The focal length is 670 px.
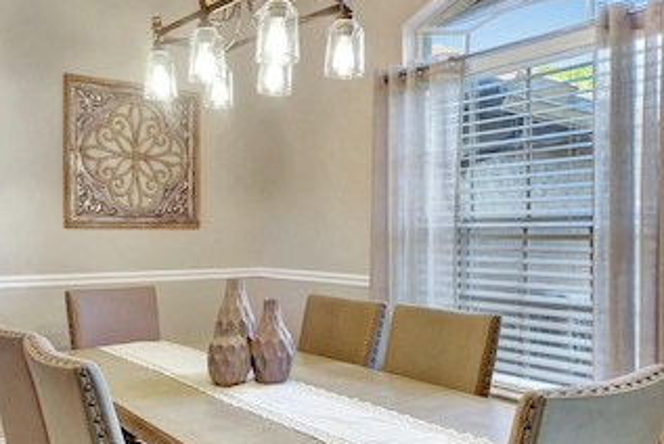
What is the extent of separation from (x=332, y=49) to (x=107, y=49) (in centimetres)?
224

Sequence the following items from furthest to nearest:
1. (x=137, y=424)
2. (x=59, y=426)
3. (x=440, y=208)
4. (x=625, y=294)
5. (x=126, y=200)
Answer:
(x=126, y=200) → (x=440, y=208) → (x=625, y=294) → (x=137, y=424) → (x=59, y=426)

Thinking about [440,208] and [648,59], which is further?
[440,208]

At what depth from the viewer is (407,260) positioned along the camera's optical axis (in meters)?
3.46

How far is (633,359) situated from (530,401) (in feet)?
5.11

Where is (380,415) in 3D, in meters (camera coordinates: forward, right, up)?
(1.87, 0.13, -0.54)

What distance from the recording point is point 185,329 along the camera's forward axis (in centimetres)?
426

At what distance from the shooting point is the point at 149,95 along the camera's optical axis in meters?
2.48

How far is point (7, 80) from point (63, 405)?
2.69 meters

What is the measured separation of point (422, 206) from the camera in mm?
3435

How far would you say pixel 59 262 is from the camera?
3.74 metres

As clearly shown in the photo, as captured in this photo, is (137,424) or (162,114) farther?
(162,114)

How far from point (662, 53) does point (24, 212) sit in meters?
3.13

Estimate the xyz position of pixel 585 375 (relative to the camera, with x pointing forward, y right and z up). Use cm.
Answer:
(295, 106, -66)

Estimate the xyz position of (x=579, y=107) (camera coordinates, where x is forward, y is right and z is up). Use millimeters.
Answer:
(2961, 1023, 476)

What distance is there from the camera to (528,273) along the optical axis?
3146 millimetres

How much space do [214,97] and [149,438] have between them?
4.05ft

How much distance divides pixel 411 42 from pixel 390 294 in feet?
4.38

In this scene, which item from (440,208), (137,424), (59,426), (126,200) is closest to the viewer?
(59,426)

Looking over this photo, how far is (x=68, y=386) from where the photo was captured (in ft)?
4.64

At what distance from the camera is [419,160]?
3.44 meters

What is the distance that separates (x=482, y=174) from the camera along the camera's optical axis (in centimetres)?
333

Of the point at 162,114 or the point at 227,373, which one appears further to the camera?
the point at 162,114
